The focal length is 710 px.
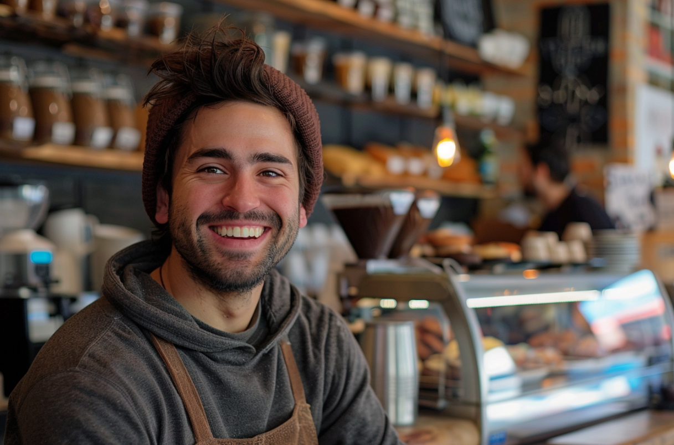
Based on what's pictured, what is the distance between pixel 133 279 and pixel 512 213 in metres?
4.49

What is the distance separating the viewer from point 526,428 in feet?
6.44

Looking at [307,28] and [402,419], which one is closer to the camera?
[402,419]

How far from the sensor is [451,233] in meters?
2.93

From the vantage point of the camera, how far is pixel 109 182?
11.3 feet

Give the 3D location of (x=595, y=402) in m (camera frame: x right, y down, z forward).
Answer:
(0.82, 0.57, 2.25)

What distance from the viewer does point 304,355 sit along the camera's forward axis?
1.49 m

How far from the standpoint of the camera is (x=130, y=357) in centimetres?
117

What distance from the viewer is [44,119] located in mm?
2547

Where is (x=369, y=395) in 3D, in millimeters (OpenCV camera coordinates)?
(71, 381, 1569)

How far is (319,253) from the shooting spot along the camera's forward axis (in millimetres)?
3203

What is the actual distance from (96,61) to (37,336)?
175cm

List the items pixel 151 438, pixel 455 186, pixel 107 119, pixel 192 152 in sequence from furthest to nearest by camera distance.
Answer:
pixel 455 186
pixel 107 119
pixel 192 152
pixel 151 438

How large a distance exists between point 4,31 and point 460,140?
3.77m

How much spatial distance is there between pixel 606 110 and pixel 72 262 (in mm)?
4306

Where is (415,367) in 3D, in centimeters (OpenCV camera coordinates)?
(21, 38, 188)

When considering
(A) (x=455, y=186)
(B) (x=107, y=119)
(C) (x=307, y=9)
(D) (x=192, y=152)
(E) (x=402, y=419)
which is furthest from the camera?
(A) (x=455, y=186)

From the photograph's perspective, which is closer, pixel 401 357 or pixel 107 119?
pixel 401 357

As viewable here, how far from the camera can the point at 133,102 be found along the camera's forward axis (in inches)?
120

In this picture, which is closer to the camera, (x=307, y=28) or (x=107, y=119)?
(x=107, y=119)

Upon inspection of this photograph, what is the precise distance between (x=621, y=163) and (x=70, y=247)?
4.26m

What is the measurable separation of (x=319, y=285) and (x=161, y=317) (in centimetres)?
194

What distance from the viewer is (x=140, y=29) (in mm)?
2918
